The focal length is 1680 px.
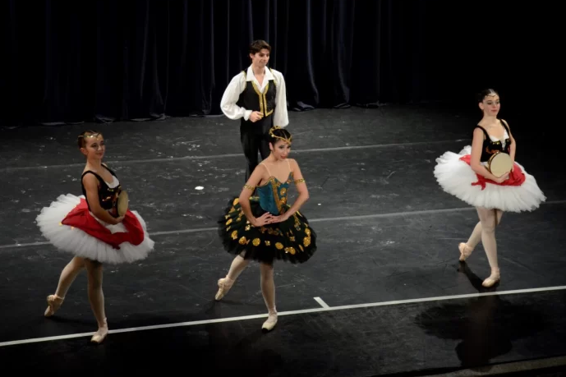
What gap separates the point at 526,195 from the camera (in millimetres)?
10669

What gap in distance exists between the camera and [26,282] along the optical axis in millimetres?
10863

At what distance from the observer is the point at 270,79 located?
13.1 meters

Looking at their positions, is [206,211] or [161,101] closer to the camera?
[206,211]

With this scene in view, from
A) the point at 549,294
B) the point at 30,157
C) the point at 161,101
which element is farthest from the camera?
the point at 161,101

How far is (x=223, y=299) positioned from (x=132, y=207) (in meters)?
3.32

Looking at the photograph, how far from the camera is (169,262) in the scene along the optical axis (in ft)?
37.9

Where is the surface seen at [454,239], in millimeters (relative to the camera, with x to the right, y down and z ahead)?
(1258, 373, 12333)

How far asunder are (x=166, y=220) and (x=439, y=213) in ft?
7.12

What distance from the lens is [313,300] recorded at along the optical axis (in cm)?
1047

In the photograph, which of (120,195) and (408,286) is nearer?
(120,195)

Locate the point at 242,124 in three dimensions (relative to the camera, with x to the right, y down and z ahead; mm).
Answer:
(-321, -510, 13397)

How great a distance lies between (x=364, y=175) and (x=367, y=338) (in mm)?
5853

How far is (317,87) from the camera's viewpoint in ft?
67.4

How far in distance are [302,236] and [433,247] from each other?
2.76 meters

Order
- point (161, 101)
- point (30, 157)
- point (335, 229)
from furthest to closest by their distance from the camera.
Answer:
point (161, 101) > point (30, 157) > point (335, 229)

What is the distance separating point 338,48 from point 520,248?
8647mm

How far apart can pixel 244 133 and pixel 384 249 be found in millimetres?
1951

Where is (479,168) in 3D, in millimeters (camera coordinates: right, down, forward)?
(1223, -123, 10488)

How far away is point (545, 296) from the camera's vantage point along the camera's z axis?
1056 cm

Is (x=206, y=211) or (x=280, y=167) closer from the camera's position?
(x=280, y=167)

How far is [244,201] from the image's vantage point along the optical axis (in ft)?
30.2

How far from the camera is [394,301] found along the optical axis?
10425mm
